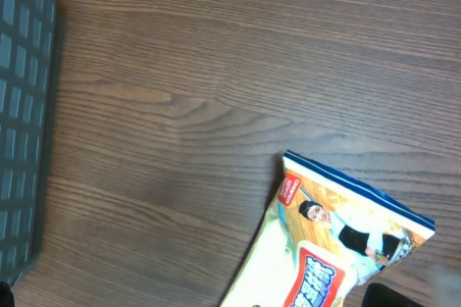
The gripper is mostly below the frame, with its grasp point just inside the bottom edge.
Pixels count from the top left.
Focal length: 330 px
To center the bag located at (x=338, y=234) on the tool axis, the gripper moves 13.4 centimeters right and 9.0 centimeters down.
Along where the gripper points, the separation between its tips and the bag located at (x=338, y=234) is 16.4 centimeters.
